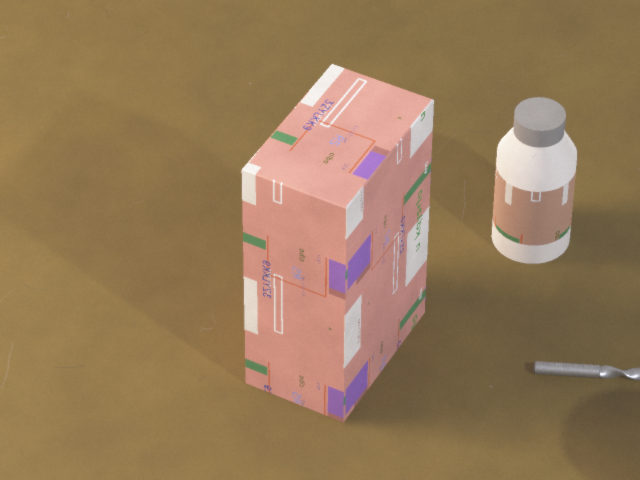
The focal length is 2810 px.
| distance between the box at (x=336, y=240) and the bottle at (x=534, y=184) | 0.2 m |
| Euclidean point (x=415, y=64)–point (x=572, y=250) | 0.2 m |
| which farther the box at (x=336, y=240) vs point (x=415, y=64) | Point (x=415, y=64) |
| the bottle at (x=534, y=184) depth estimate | 1.6 m |
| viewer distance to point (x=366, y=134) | 1.5 m |
